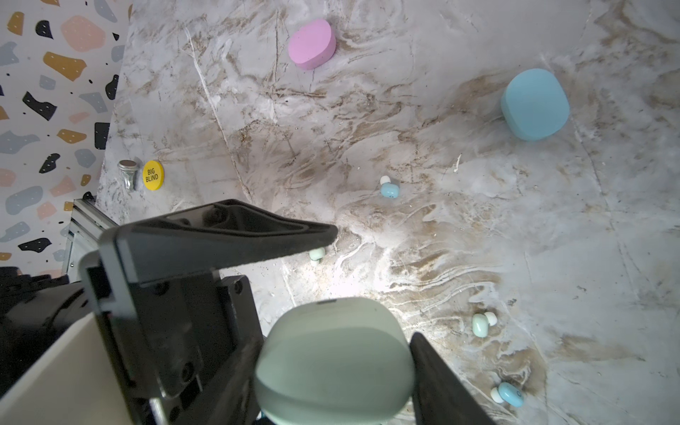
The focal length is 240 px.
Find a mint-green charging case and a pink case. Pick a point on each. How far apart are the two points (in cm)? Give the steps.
Mint-green charging case: pixel (333, 362), depth: about 8.2 cm
Pink case: pixel (312, 44), depth: about 28.8 cm
Difference in the image plane: about 23.8 cm
Depth difference = 28.8 - 8.2 = 20.6 cm
Straight-line distance = sqrt(difference in the image plane^2 + depth difference^2) = sqrt(23.8^2 + 20.6^2) = 31.5 cm
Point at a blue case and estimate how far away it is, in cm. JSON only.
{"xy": [535, 105], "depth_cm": 21.4}
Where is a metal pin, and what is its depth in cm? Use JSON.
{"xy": [126, 169], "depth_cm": 43.0}
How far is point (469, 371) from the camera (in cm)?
26.1
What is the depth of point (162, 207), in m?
0.43
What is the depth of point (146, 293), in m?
0.10
